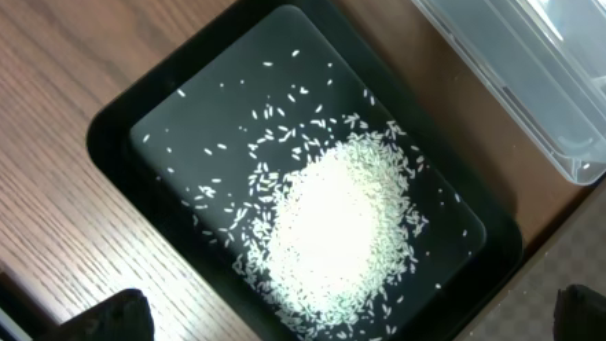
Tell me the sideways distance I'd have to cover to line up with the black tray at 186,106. left 4.7 in
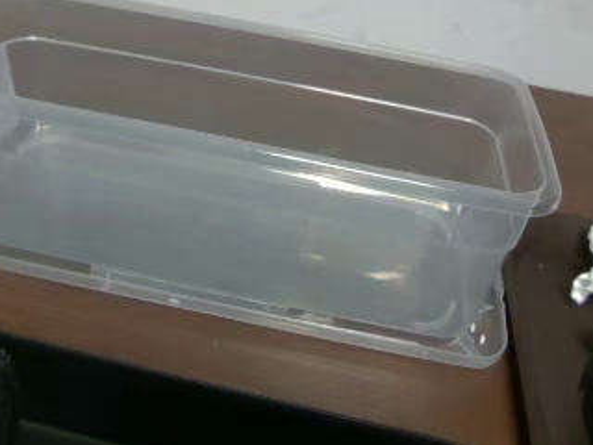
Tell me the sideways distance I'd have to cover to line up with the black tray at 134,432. left 2.6 in
